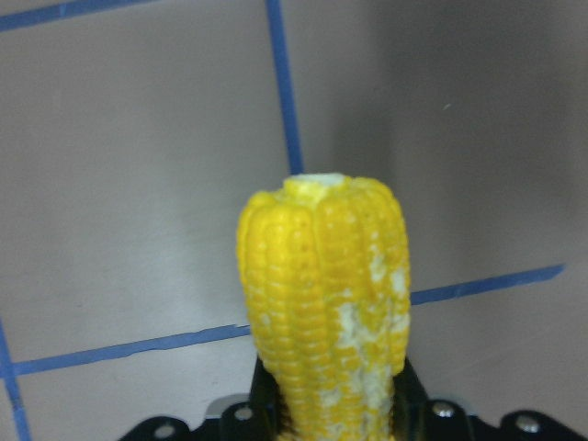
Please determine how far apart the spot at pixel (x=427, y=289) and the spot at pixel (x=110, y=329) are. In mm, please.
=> 222
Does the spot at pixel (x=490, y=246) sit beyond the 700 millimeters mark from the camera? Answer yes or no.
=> No
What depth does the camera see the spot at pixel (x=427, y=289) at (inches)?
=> 11.7
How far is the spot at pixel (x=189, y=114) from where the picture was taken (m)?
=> 0.269
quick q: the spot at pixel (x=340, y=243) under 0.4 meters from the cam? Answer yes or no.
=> Yes
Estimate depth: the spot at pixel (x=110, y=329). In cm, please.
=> 30.1
